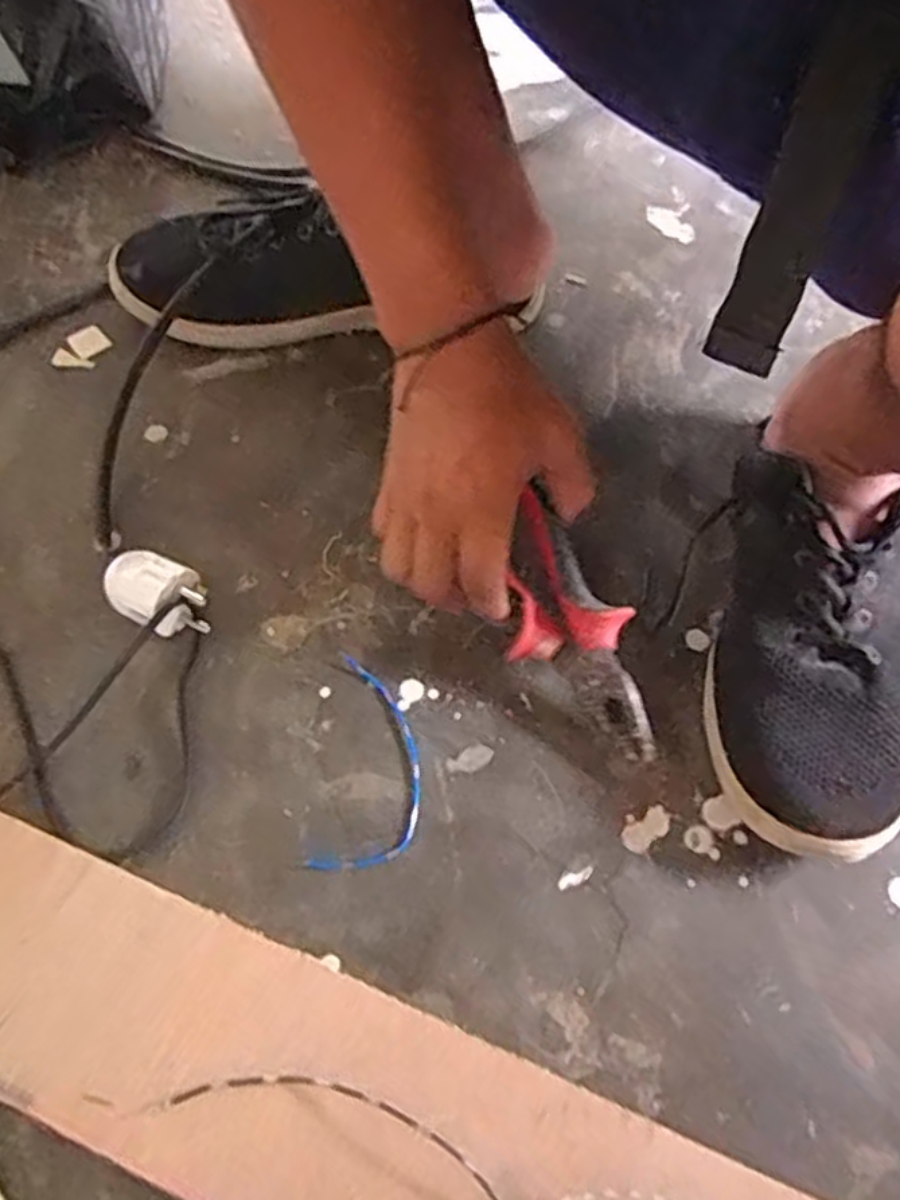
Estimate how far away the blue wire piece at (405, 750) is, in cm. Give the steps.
Edge pixels: (354, 658), (314, 871)
Real size ≈ 10.5 cm
Apparent size = √((354 − 314)² + (871 − 658)²) = 217 px
Focal length ≈ 900 px
Depth = focal length × real size / apparent size = 900 × 10.5 / 217 = 43.5 cm
